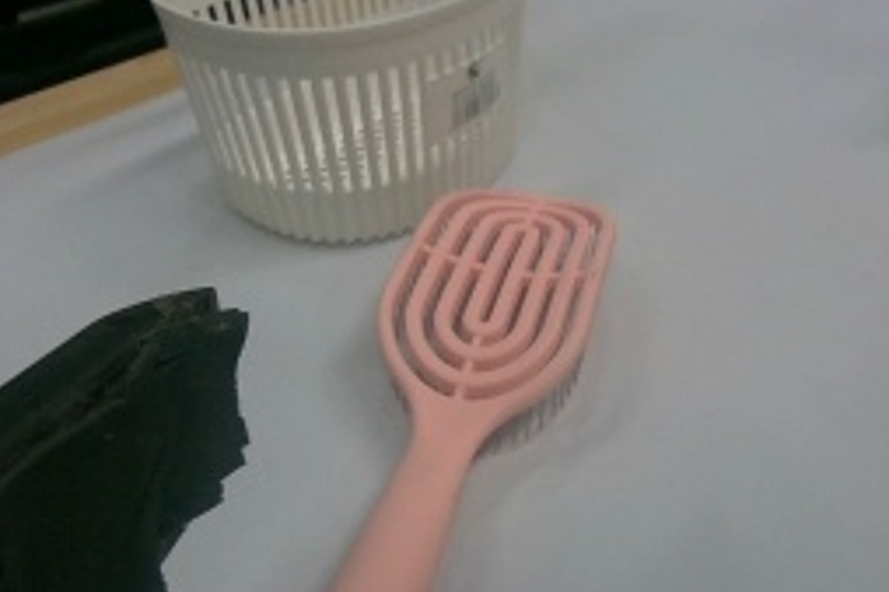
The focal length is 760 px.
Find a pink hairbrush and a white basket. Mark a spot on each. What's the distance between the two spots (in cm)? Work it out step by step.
Pink hairbrush: pixel (498, 278), depth ~ 27.6 cm
White basket: pixel (393, 120), depth ~ 29.7 cm
Difference across the image ~ 7.5 cm
Depth difference = 29.7 - 27.6 = 2.1 cm
Distance = sqrt(difference across the image**2 + depth difference**2) = sqrt(7.5**2 + 2.1**2) = 7.8 cm
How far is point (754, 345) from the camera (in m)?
0.295
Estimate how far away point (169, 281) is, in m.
0.317
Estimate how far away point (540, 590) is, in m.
0.222
